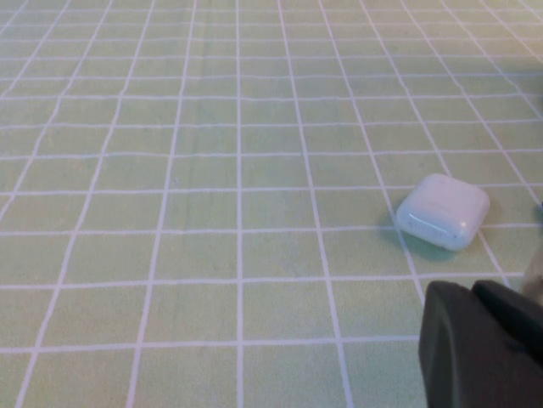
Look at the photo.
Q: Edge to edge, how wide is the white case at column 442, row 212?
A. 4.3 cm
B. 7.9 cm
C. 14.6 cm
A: A
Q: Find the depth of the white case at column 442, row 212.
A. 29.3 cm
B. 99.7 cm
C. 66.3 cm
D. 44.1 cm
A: A
